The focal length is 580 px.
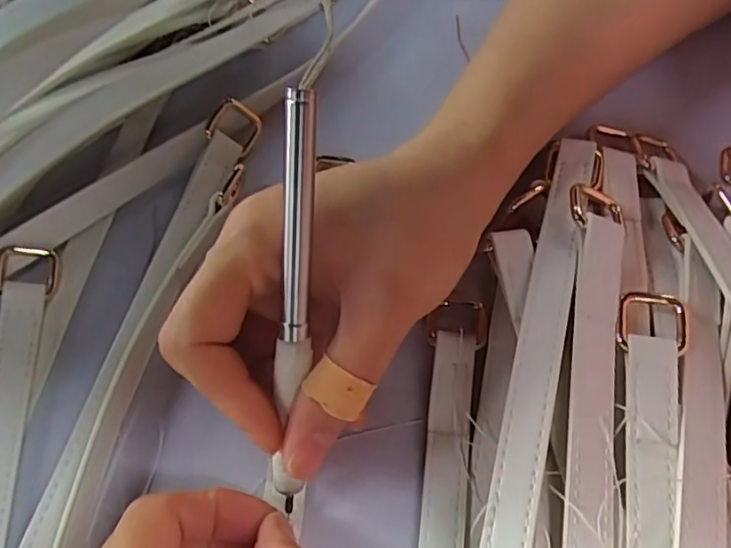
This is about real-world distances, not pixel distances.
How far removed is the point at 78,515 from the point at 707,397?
0.719 ft

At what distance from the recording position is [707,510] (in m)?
0.172

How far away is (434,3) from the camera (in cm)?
31.6

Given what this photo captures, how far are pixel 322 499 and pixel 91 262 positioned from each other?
144 mm

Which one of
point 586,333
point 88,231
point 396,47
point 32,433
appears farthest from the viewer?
point 396,47

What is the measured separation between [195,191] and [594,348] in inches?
6.88

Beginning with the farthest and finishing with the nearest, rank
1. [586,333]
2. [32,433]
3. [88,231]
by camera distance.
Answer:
[88,231] → [32,433] → [586,333]

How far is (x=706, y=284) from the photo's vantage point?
8.26 inches

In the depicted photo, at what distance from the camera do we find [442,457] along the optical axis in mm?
205

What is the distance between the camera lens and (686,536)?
0.548 feet

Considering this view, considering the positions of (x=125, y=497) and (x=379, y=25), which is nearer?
(x=125, y=497)

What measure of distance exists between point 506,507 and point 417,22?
249mm

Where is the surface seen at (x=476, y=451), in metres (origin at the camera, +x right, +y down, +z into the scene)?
(0.039, 0.063, 0.204)

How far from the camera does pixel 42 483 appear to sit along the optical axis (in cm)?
21.3

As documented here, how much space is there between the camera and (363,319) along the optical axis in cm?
17.7

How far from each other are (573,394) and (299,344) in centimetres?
9.2

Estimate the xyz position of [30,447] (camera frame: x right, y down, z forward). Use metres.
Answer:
(-0.125, 0.065, 0.217)

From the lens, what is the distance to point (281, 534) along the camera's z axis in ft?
0.579

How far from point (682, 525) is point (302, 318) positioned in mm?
127

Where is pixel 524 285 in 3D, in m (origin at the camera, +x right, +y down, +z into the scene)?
(0.057, 0.004, 0.208)

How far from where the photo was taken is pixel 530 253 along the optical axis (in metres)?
0.214

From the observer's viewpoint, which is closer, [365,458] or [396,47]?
[365,458]

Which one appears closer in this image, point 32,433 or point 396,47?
point 32,433
